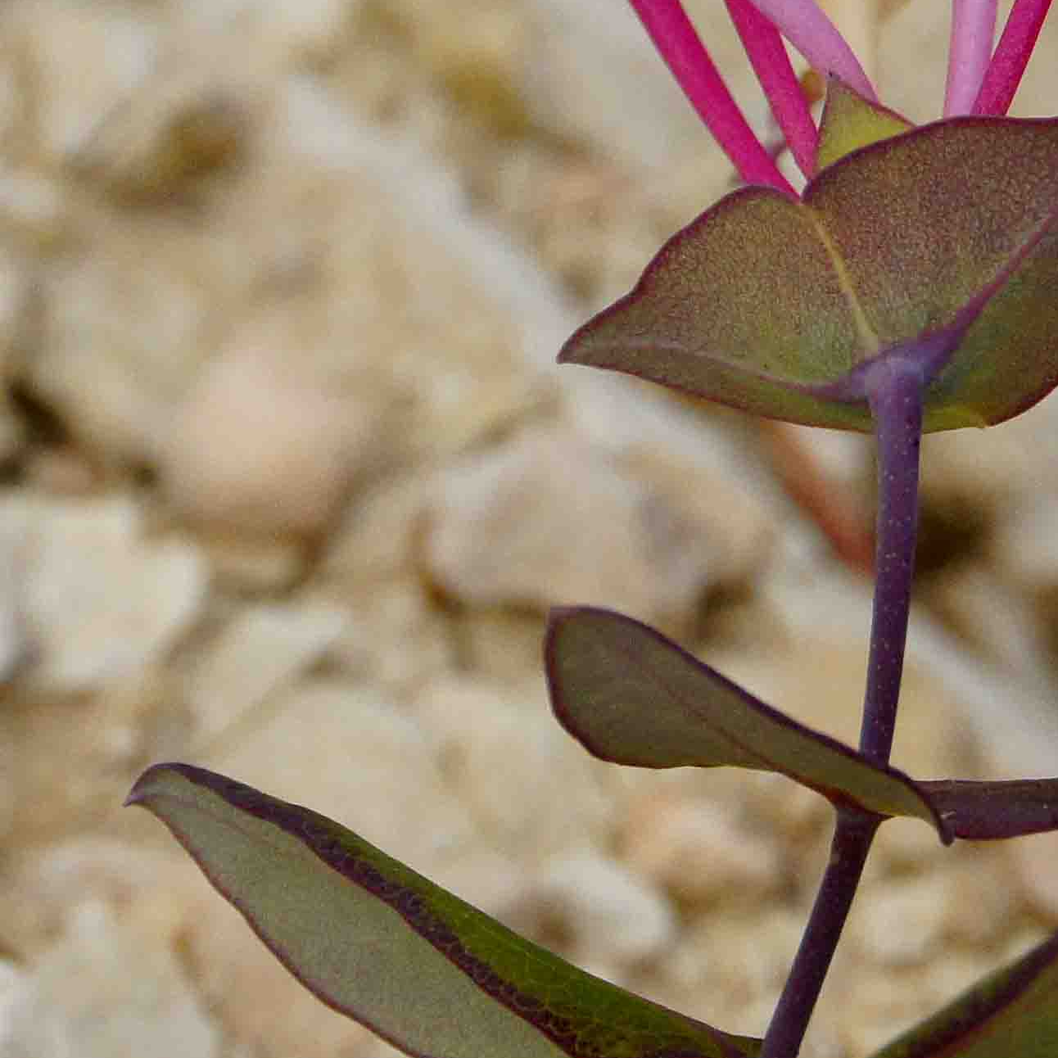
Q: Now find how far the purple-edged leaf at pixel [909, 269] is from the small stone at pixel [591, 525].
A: The vector from the small stone at pixel [591, 525] to the purple-edged leaf at pixel [909, 269] has a length of 93 mm.
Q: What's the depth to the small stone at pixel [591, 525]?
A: The range from the camera to the small stone at pixel [591, 525] is 258 mm.
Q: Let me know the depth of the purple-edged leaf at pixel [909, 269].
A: The photo places the purple-edged leaf at pixel [909, 269] at a depth of 169 mm.
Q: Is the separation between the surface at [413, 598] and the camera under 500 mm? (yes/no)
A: Yes.
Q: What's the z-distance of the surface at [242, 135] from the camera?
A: From where the picture was taken, the surface at [242, 135] is about 297 mm away.
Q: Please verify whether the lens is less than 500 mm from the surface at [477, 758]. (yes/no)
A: Yes.
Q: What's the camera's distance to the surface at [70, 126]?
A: The scene depth at the surface at [70, 126] is 291 mm.
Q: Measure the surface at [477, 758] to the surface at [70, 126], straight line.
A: The 3D distance between the surface at [477, 758] and the surface at [70, 126] comes to 72 mm.
